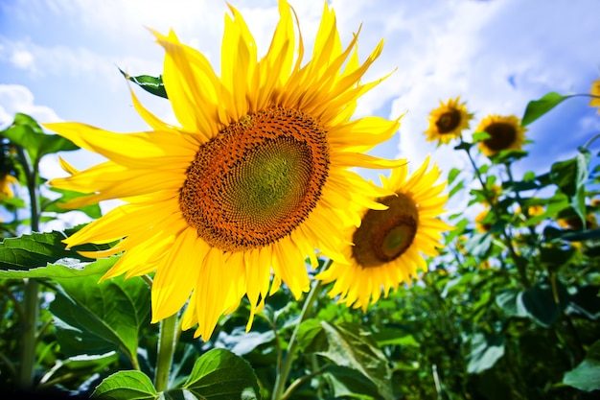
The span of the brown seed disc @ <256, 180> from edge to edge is 15.5 cm.
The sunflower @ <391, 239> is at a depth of 71.0 cm.
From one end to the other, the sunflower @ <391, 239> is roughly 23.4 cm.
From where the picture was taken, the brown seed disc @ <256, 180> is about 48.7 cm away.
